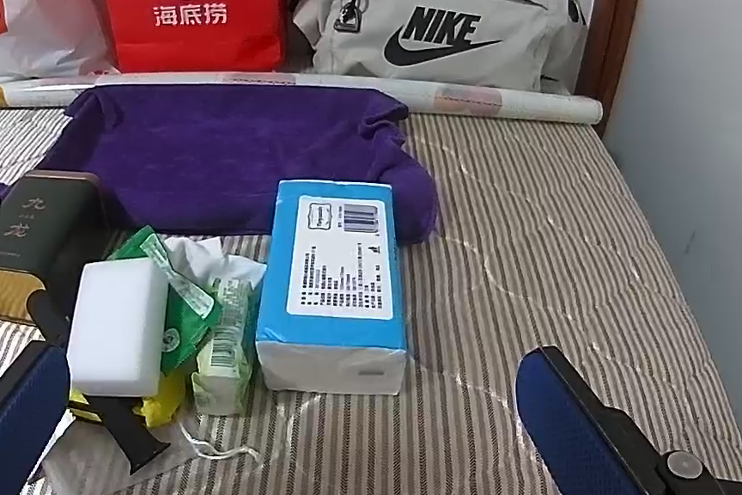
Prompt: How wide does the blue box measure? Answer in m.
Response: 0.087

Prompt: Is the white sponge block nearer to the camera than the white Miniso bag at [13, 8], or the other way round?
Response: white sponge block

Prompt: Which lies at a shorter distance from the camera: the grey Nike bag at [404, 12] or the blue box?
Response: blue box

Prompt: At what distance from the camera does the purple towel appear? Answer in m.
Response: 0.535

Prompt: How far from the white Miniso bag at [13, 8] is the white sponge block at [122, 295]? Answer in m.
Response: 0.469

